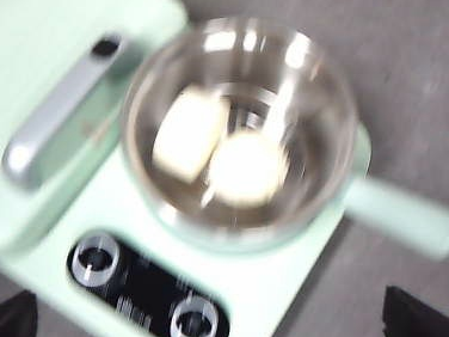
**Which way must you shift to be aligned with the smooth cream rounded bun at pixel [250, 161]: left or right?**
Right

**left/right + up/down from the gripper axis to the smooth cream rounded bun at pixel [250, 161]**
1.0in to the right, 1.9in down

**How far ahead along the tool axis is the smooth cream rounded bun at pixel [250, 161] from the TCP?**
~9.3in

